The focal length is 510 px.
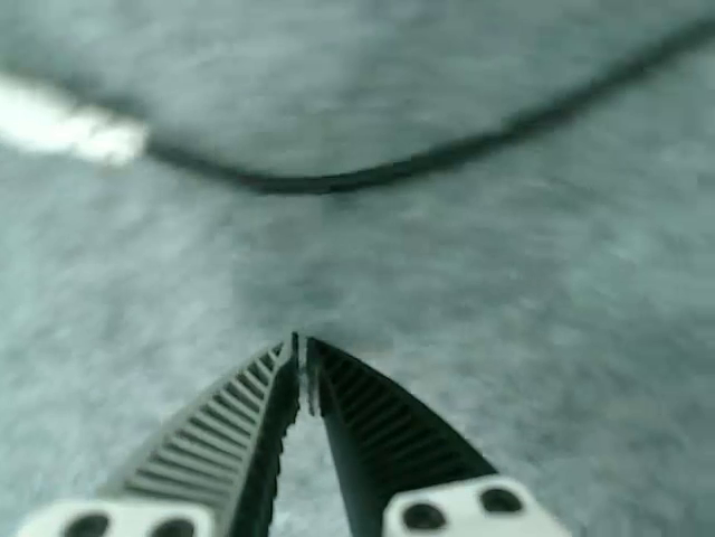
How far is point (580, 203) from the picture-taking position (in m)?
0.126

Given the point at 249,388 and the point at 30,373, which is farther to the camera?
the point at 30,373

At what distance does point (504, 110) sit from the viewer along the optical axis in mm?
120

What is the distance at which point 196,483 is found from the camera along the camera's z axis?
0.270 ft

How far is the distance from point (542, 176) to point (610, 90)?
0.024 metres

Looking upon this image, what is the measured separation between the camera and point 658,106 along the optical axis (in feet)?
0.384

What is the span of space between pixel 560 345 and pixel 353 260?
2.34 inches

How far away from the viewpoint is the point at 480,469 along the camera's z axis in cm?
8.4

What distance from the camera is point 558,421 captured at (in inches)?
5.48

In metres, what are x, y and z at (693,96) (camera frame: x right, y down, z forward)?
(0.079, -0.038, 0.116)

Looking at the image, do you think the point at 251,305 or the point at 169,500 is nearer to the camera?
the point at 169,500

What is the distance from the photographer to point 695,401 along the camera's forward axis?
13.3 cm

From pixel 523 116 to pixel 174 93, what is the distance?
3.30 inches

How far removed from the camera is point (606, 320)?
0.435ft

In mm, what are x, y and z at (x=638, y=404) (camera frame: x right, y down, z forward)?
(78, 37, 136)

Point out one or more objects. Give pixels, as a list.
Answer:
- black cord (368, 175)

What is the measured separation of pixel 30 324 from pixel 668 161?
174 millimetres
